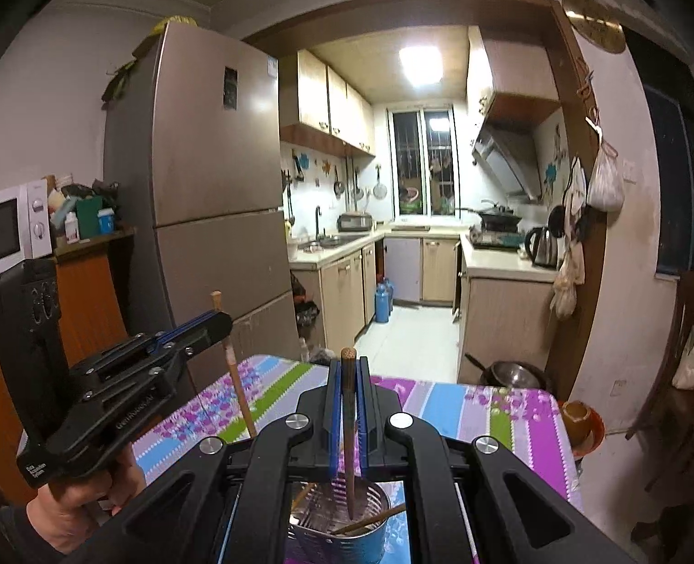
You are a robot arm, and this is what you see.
point (225, 176)-point (532, 365) closer to camera = point (225, 176)
range to the striped tablecloth at (498, 415) (millimetres) = 437
point (147, 245) distance to camera (millimetres) = 672
